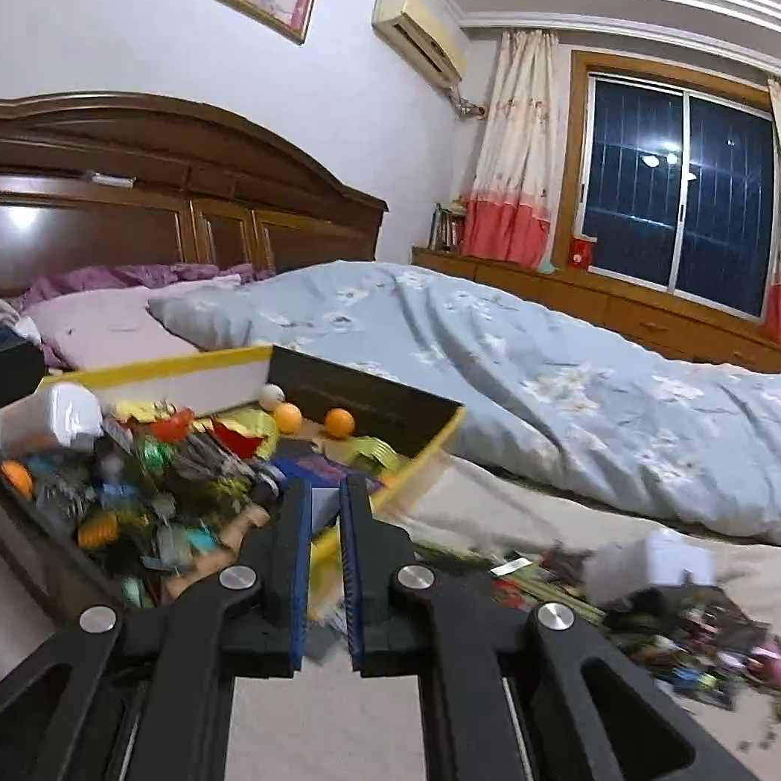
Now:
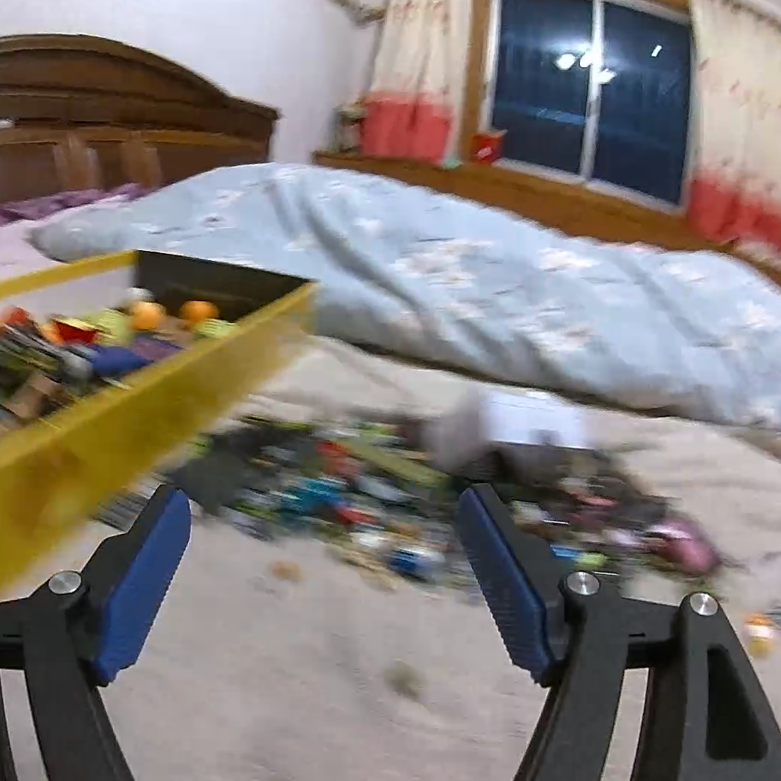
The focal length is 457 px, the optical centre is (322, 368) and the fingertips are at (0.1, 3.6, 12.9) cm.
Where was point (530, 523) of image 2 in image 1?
[664, 652]
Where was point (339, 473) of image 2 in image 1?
[519, 609]
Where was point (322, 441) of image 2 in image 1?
[497, 577]
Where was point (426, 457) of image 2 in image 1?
[579, 591]
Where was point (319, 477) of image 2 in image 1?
[500, 613]
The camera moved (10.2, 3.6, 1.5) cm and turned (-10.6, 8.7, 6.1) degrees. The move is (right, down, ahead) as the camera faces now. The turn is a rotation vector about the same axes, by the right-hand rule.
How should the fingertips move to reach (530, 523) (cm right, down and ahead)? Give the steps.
In image 1: (664, 652)
Lens distortion: too large to triangulate
Estimated depth ≈ 29.1 cm
Right of the camera ≈ 15.0 cm
Down from the camera ≈ 11.1 cm
From the fingertips = (right, down, depth) - fingertips = (15.0, 11.1, 29.1) - (0.1, 3.6, 12.9) = (14.9, 7.5, 16.2) cm
Would the fingertips close on that exact spot? no
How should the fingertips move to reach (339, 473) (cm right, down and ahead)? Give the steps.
In image 1: (519, 609)
Lens distortion: too large to triangulate
Estimated depth ≈ 31.8 cm
Right of the camera = (x - centre x) · depth / focal length = (339 - 322) · 31.8 / 457 = 1.2 cm
Down from the camera = (y - centre y) · depth / focal length = (473 - 368) · 31.8 / 457 = 7.3 cm
From the fingertips = (right, down, depth) - fingertips = (1.2, 7.3, 31.8) - (0.1, 3.6, 12.9) = (1.1, 3.7, 18.9) cm
Would the fingertips close on that exact spot? no
